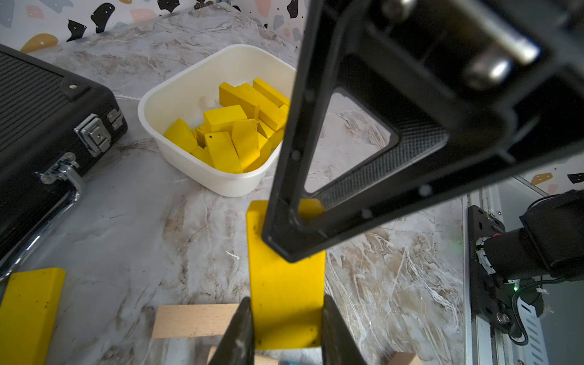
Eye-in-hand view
<question>Please report the distance between the lens and the worktop @ (156, 221). Reply in plain English.</question>
<answer>Its depth is about 23.1 cm.</answer>
<question>Please report the distance between the lens and the table @ (140, 238). Reply in plain English.</question>
<answer>Its depth is about 21.7 cm.</answer>
<question>Please report the distance between the lens and the tub @ (187, 87). Reply in plain English.</question>
<answer>Its depth is about 28.5 cm.</answer>
<question>Please report the distance between the lens and the bar @ (285, 285). Reply in plain English.</question>
<answer>Its depth is about 8.1 cm.</answer>
<question>Please report the distance between the lens and the surface at (97, 309). Reply in plain English.</question>
<answer>Its depth is about 17.8 cm.</answer>
<question>Please report the distance between the lens and the surface at (298, 18). Reply in plain English.</question>
<answer>Its depth is about 55.3 cm.</answer>
<question>Say the depth of the surface at (159, 155). Reply in plain English.</question>
<answer>Around 27.5 cm.</answer>
